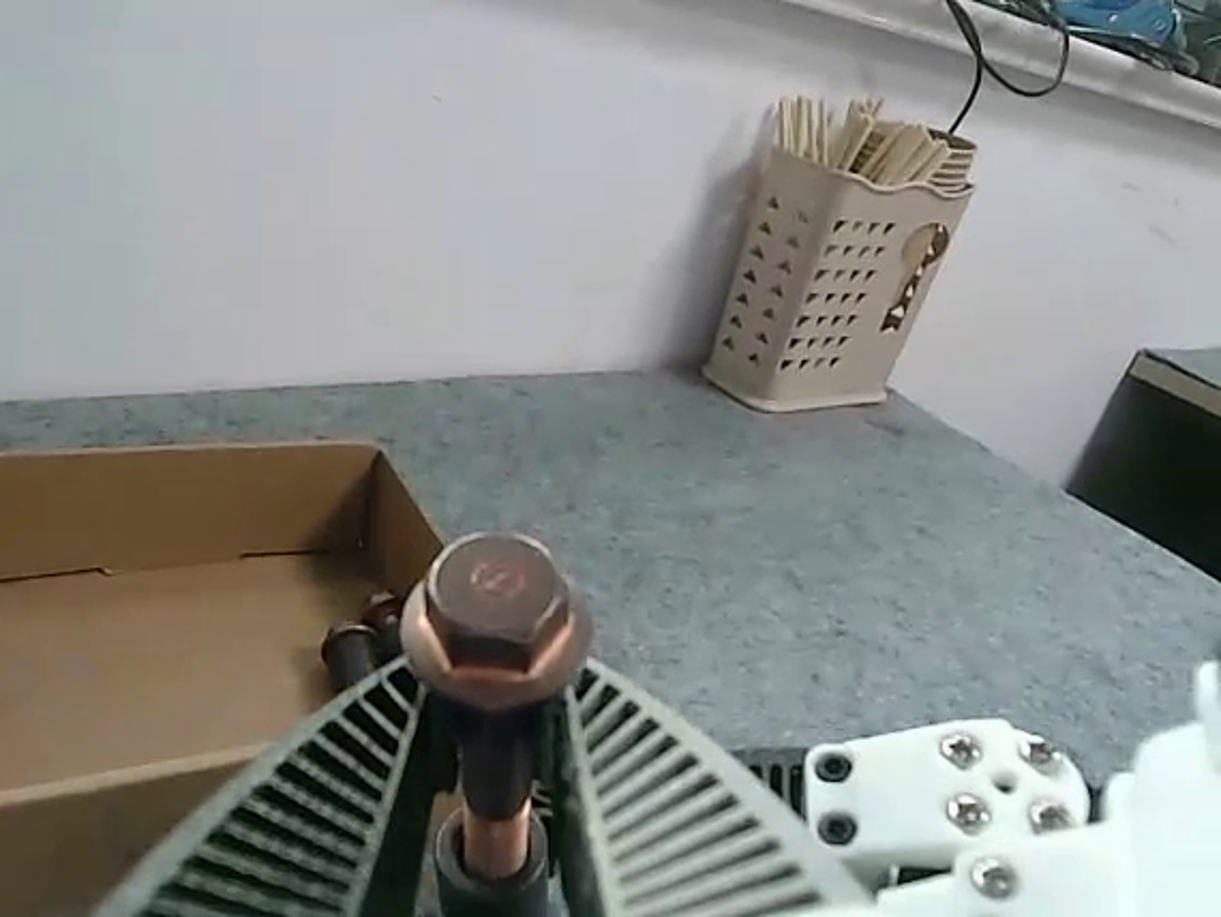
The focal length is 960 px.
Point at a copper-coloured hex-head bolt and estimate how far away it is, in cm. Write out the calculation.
Position in the image: (495, 622)
Endpoints: (442, 555), (545, 698)
Size in pixels = √((545 - 442)² + (698 - 555)²) = 176 px
Physical size ≈ 1.9 cm
Depth = focal length × physical size / size in pixels = 960 × 1.9 / 176 = 10.4 cm
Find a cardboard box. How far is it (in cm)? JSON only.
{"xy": [133, 605], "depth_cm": 35.8}
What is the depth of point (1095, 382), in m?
0.987
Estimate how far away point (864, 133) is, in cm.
66.2
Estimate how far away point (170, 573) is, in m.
0.375
